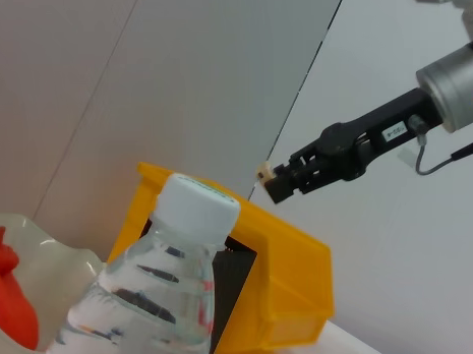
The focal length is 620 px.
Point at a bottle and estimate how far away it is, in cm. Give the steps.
Position in the image: (148, 305)
Opposite edges: (113, 262), (213, 317)
Apparent size = sqrt((213 - 113)^2 + (317 - 262)^2) = 114 px
Real size: about 4.6 cm
Distance = focal length * real size / apparent size = 620 * 4.6 / 114 = 25.0 cm
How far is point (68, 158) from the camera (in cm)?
63.2
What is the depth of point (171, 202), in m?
0.23
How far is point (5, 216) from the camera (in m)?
0.50
